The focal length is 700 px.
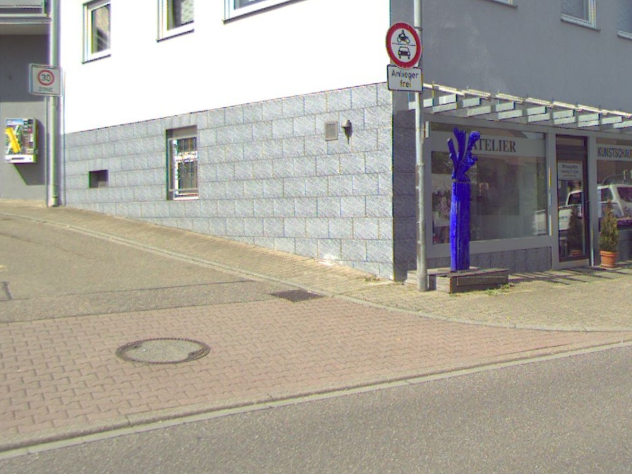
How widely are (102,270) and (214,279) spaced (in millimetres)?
1521

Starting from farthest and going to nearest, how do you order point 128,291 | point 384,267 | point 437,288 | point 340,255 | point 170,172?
point 170,172 → point 340,255 → point 384,267 → point 437,288 → point 128,291

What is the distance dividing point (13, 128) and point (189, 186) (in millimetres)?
6426

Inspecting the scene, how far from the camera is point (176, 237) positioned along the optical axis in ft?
39.5

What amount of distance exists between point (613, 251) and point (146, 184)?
8.95 m

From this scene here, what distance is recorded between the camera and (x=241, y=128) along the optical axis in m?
11.9

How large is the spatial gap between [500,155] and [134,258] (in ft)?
21.4

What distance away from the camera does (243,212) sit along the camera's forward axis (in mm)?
11901

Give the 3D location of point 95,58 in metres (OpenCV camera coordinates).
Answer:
(-4.66, -3.67, 15.34)

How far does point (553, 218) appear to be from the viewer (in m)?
11.6

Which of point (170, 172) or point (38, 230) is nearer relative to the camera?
point (38, 230)

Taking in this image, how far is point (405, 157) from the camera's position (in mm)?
9552

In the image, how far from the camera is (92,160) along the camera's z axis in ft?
51.2

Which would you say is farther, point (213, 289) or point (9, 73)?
point (9, 73)

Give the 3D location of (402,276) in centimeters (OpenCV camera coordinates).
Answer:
(120, 52, 958)

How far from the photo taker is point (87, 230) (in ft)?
41.8

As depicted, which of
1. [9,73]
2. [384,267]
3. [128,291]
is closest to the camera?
[128,291]

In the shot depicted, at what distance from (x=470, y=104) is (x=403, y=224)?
2.19 meters

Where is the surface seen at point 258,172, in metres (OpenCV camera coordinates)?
(-0.92, -1.02, 11.56)

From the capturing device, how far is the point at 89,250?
36.0ft

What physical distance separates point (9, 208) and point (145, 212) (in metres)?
3.15

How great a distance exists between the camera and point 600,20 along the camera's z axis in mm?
12526

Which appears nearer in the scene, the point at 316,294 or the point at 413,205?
the point at 316,294
